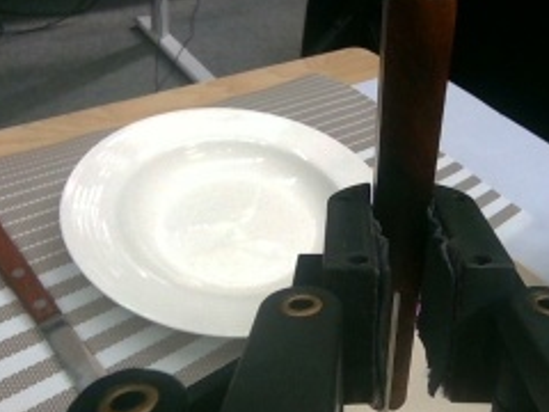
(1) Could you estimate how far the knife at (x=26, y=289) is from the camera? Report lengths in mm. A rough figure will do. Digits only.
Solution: 300
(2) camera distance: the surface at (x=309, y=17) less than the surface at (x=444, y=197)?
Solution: no
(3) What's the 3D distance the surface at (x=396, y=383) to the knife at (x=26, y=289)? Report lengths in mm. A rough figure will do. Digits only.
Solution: 250
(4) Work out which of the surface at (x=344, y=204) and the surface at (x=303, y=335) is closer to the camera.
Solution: surface at (x=303, y=335)
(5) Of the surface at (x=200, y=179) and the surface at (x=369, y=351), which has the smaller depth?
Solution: surface at (x=369, y=351)
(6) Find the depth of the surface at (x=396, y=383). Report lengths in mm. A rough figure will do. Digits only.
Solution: 113
